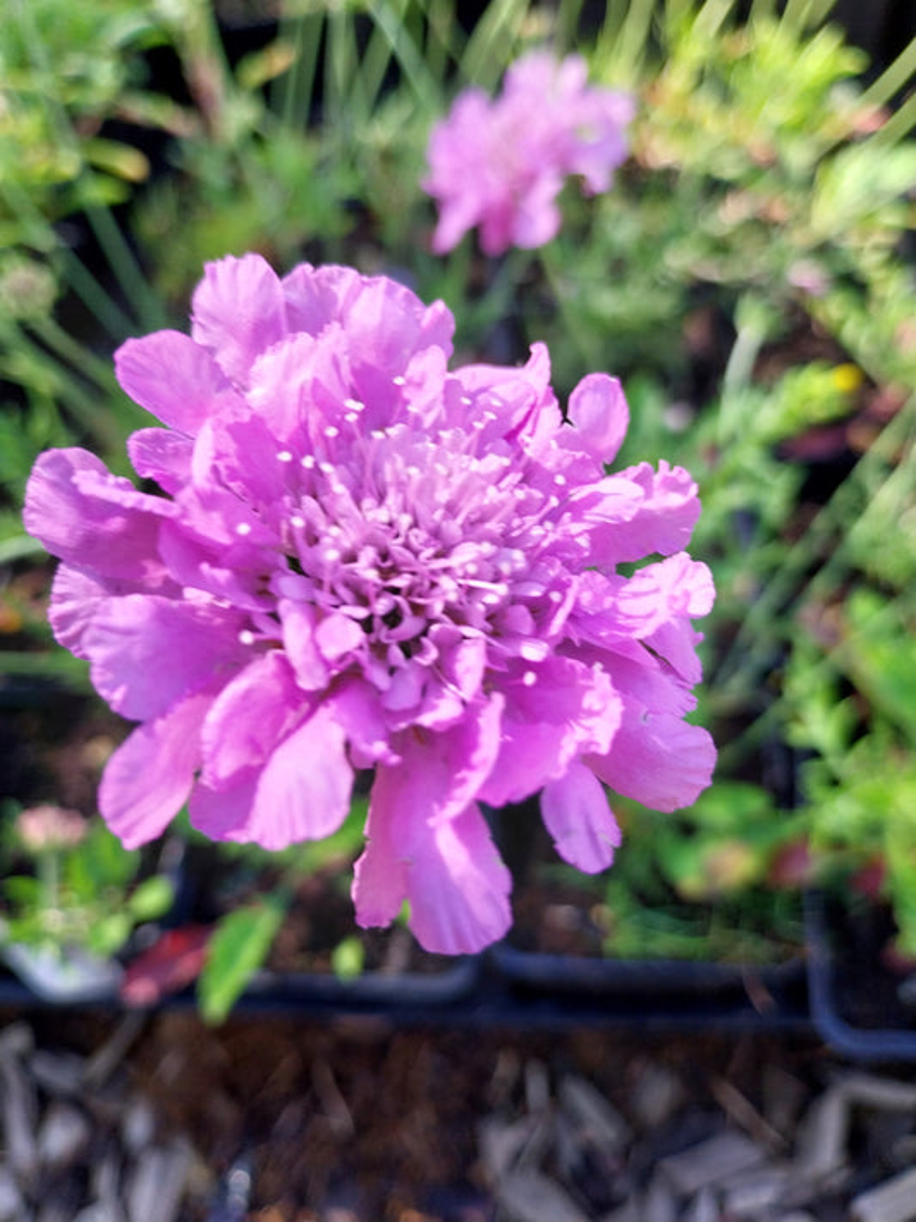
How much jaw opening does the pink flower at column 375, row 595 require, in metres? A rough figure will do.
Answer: 0.05 m
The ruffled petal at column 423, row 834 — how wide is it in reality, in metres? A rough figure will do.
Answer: 0.01 m
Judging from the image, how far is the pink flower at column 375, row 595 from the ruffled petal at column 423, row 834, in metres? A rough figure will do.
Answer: 0.02 m
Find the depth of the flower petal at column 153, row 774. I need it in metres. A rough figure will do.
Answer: 0.11 m
